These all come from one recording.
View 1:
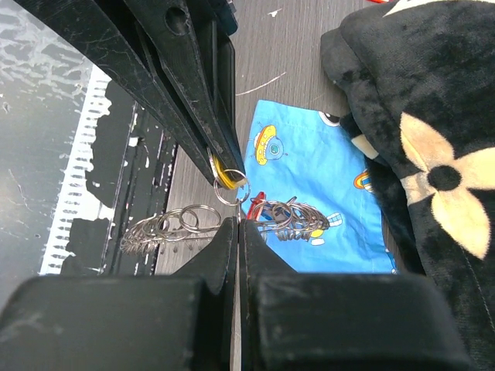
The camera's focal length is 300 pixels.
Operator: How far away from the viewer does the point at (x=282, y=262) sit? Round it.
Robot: About 9 cm from the camera.
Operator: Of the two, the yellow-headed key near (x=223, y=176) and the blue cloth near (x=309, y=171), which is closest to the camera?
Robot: The yellow-headed key is nearer.
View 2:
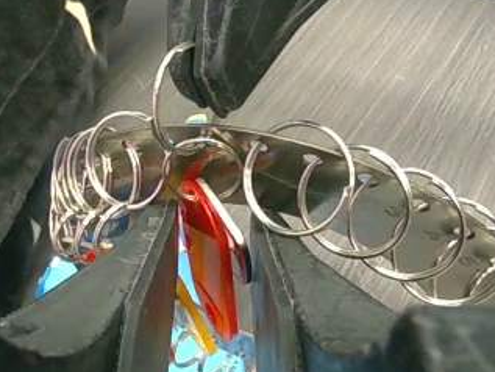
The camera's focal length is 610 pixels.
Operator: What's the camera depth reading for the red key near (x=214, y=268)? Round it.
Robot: About 15 cm.
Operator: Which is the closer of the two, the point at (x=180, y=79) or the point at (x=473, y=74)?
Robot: The point at (x=180, y=79).
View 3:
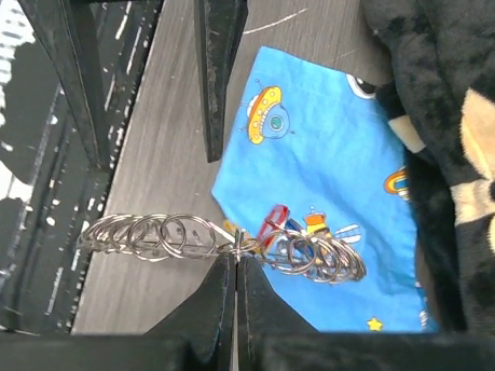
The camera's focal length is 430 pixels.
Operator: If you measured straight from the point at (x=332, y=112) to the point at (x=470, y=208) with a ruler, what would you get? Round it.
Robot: Estimated: 15 cm.
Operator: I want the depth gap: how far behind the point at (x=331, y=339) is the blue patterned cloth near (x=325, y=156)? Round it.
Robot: Approximately 35 cm.
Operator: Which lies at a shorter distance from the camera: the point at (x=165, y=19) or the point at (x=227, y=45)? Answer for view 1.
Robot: It looks like the point at (x=165, y=19) is nearer.
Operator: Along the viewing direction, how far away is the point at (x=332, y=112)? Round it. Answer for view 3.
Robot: Close to 39 cm.
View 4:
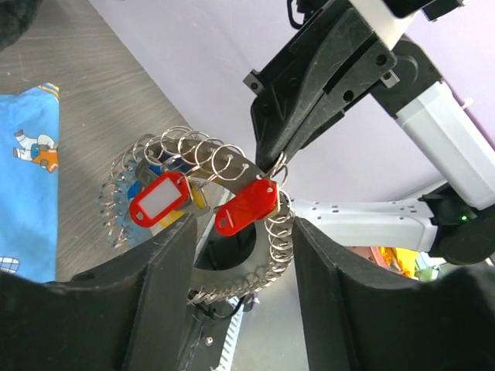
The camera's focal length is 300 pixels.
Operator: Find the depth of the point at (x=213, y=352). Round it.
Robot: The camera is 40 cm from the point at (x=213, y=352).
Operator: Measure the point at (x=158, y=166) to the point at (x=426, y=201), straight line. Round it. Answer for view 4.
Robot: Looks like 38 cm.
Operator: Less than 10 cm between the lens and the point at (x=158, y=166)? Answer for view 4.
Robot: No.
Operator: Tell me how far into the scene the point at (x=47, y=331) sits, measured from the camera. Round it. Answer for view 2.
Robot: The point at (x=47, y=331) sits about 7 cm away.
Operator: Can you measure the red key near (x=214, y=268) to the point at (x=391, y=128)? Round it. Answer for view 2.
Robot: About 34 cm.
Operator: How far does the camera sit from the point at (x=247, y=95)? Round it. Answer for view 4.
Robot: The point at (x=247, y=95) sits about 68 cm away.
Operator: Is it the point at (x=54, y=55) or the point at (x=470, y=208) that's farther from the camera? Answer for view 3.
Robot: That's the point at (x=470, y=208).
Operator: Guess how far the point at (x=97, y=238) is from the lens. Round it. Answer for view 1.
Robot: 36 cm or so.
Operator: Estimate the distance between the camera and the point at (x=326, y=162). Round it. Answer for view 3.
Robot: 38 cm or so.
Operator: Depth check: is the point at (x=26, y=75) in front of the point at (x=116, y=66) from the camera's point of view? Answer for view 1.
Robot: No.
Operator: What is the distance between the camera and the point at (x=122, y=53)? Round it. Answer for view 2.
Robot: Roughly 59 cm.
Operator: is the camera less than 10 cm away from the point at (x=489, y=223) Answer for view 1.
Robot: No.
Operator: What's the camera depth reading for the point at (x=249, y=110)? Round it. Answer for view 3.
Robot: Maybe 37 cm.
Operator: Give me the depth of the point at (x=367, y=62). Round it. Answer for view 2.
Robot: About 53 cm.
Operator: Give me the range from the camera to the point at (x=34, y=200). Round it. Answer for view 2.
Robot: Its depth is about 38 cm.
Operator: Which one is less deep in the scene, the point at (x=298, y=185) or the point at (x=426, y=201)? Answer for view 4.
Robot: the point at (x=426, y=201)
